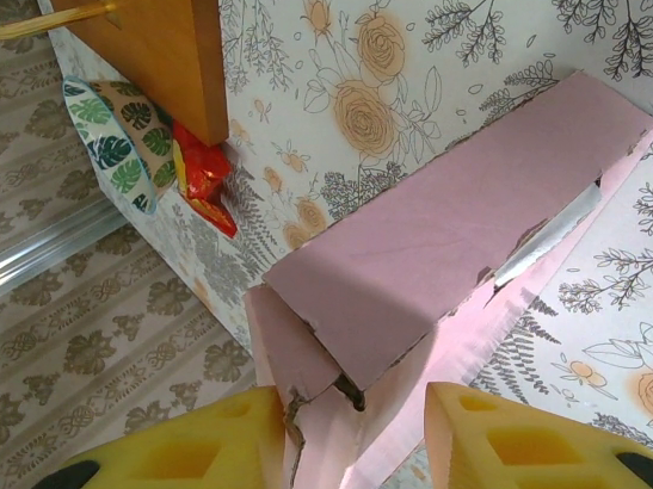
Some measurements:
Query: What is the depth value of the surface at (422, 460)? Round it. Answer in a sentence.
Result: The camera is 0.44 metres from the surface at (422, 460).
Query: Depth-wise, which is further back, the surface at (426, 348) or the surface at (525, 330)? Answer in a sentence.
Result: The surface at (525, 330) is more distant.
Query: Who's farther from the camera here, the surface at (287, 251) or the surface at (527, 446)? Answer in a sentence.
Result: I think the surface at (287, 251).
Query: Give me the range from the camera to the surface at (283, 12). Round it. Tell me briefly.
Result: Approximately 0.23 metres.
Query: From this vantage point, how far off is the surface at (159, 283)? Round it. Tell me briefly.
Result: Roughly 0.78 metres.
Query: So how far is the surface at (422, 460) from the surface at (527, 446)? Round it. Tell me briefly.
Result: Approximately 0.42 metres.
